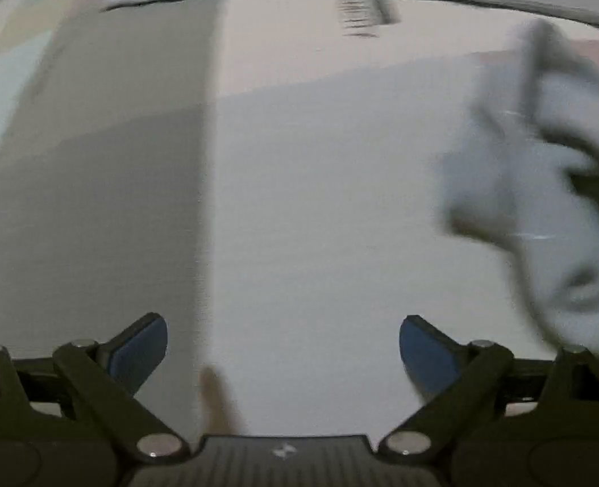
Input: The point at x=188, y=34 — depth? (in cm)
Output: 30.6cm
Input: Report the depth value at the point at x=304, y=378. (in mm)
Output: 172mm
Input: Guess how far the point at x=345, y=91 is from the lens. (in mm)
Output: 237mm
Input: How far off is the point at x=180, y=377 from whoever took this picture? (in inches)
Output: 7.3in
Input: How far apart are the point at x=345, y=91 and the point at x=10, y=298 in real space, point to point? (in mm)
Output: 256mm
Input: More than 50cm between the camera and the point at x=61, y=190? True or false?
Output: false
